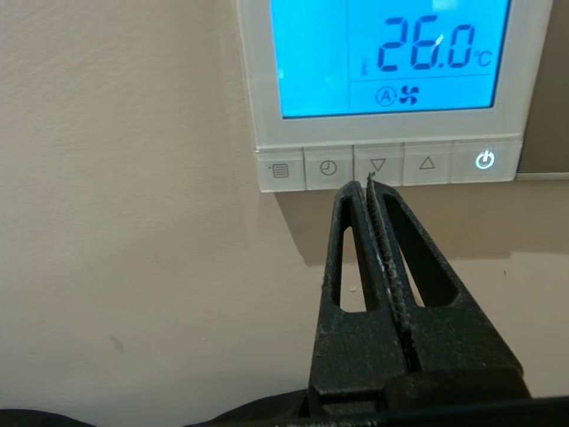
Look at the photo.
how far away is the spot at (87,116) from the camera in this shot
(Unit: cm)
13.4
Looking at this photo, what's the depth of the down-arrow button at pixel (379,165)? (Unit: cm)
11.7
i need the depth for the spot at (110,242)
(Unit: cm)
16.0
What's the depth of the spot at (52,168) in this frame? (Unit: cm)
14.5
Camera distance of the spot at (153,114)? (Unit: cm)
13.2
distance the down-arrow button at pixel (379,165) and the spot at (52,168)
(Unit: cm)
11.7
From the camera, how far is the spot at (21,164)? (Unit: cm)
14.5
